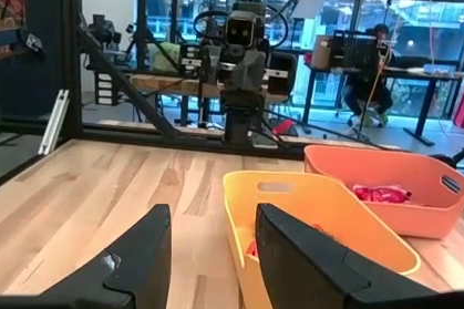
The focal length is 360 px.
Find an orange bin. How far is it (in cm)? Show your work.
Location: (442, 189)
Endpoints: (334, 146), (457, 220)
Size in pixels = sqrt((457 - 334)^2 + (220 - 146)^2) = 144 px
True size: about 19.2 cm
Depth = focal length * true size / size in pixels = 360 * 19.2 / 144 = 48.0 cm
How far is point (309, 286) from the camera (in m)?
0.07
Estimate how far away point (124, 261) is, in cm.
6.9
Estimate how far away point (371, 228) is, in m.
0.35
